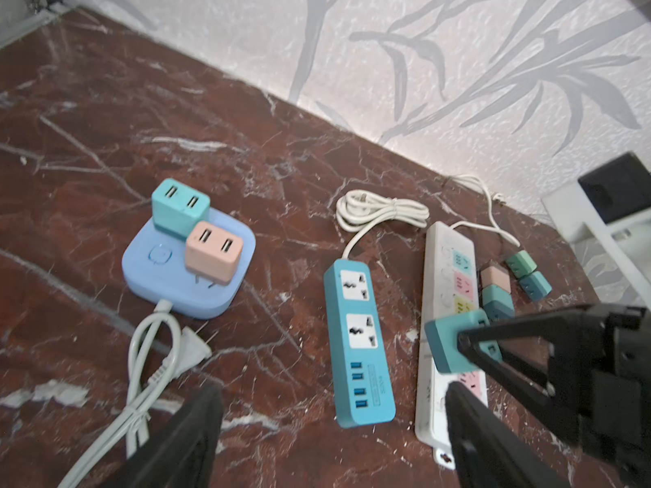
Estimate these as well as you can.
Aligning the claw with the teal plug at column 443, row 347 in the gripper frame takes 9.0 centimeters right and 8.1 centimeters down.
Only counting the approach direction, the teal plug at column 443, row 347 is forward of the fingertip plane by 9.9 centimeters.
